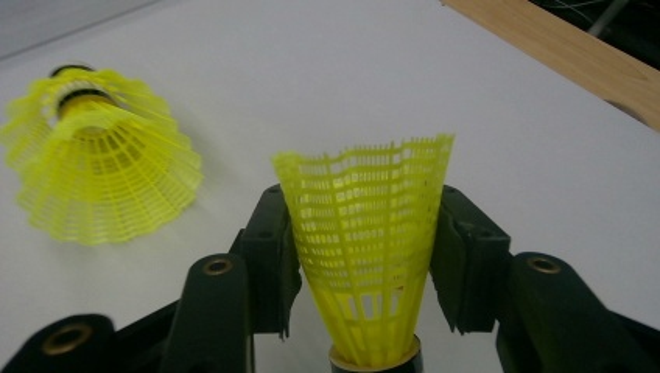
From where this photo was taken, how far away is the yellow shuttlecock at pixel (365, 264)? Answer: 0.074 metres.
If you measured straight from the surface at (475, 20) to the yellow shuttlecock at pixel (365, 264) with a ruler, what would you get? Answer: 0.274 metres.
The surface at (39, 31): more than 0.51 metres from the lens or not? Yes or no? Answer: No.
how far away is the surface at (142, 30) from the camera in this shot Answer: 0.231 metres.
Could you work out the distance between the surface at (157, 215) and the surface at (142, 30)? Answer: 0.146 metres.
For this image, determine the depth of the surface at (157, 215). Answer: 0.165 metres.
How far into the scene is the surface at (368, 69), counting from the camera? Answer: 0.227 metres.
